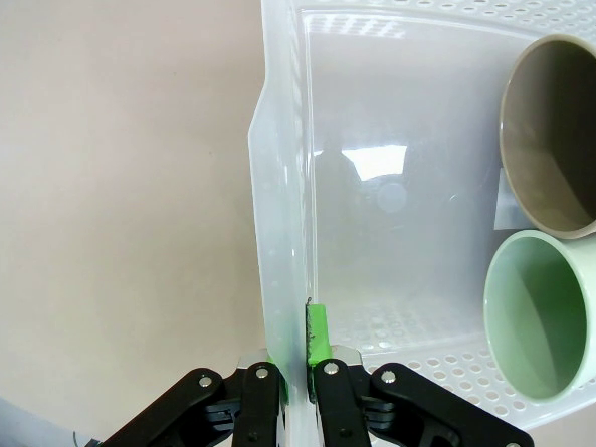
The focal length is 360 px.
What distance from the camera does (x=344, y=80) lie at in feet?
0.623

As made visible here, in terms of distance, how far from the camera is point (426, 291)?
0.218 m

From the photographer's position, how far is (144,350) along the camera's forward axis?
264mm

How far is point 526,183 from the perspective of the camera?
0.170 meters

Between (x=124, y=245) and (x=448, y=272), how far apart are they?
218 mm

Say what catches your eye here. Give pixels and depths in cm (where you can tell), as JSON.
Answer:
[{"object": "tan cup", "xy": [562, 135], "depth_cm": 17.0}, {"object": "mint green cup", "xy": [538, 314]}, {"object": "thin wall", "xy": [280, 184]}]

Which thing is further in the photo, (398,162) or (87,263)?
(87,263)

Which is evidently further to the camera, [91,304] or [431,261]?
[91,304]

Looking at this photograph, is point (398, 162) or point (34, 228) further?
point (34, 228)

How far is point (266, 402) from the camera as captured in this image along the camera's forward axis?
0.295ft

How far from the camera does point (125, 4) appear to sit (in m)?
0.185

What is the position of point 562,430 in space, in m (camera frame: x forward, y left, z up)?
(0.258, -0.274, -0.210)

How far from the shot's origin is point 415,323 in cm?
22.6

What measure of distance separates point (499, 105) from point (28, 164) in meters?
0.330

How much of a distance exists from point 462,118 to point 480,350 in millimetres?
158

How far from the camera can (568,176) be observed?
17.4cm

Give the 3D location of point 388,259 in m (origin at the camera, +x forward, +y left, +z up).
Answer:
(0.214, -0.054, -0.022)

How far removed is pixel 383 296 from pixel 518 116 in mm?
136
